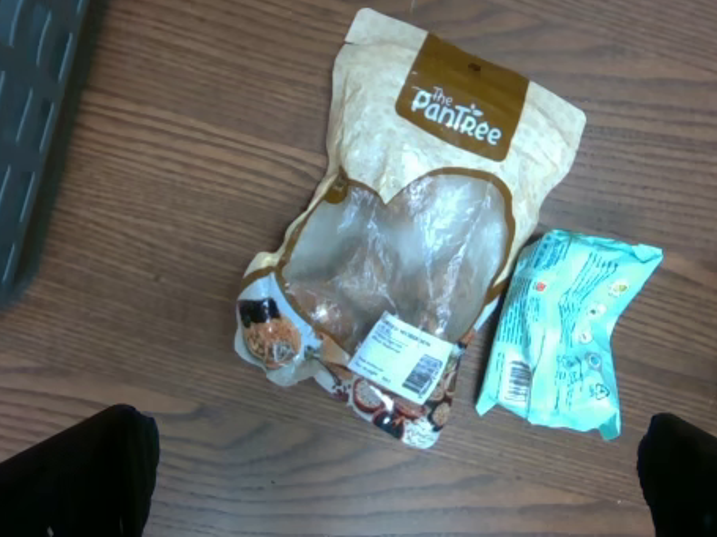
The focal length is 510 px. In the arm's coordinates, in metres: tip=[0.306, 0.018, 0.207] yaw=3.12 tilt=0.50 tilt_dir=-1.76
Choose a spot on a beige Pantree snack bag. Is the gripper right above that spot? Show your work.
Beige Pantree snack bag: at (366, 301)
Where the gripper would land: (359, 329)
Error right in the image ≈ 0.003 m
Error up in the image ≈ 0.015 m
Image right, in the arm's axes = (cos(yaw), sin(yaw)) = (cos(3.12), sin(3.12)) = (-1.000, 0.022)
Image up, in the arm's axes = (-sin(yaw), cos(yaw)) = (-0.022, -1.000)
Move = error right * image right + error up * image up = 0.003 * (-1.000, 0.022) + 0.015 * (-0.022, -1.000) = (-0.003, -0.015) m
Target = tip + move = (0.306, 0.018) + (-0.003, -0.015) = (0.303, 0.003) m
Length of the move = sqrt((-0.003)^2 + (-0.015)^2) = 0.015 m
Lined up (within 0.02 m)? 0.015 < 0.02, so yes
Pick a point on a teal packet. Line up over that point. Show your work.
Teal packet: at (579, 277)
Where the gripper would land: (359, 329)
Error right in the image ≈ 0.121 m
Error up in the image ≈ 0.029 m
Image right, in the arm's axes = (cos(yaw), sin(yaw)) = (cos(3.12), sin(3.12)) = (-1.000, 0.022)
Image up, in the arm's axes = (-sin(yaw), cos(yaw)) = (-0.022, -1.000)
Move = error right * image right + error up * image up = 0.121 * (-1.000, 0.022) + 0.029 * (-0.022, -1.000) = (-0.122, -0.026) m
Target = tip + move = (0.306, 0.018) + (-0.122, -0.026) = (0.184, -0.008) m
Length of the move = sqrt((-0.122)^2 + (-0.026)^2) = 0.125 m
Lined up to begin with (within 0.02 m)? 0.125 >= 0.02, so no
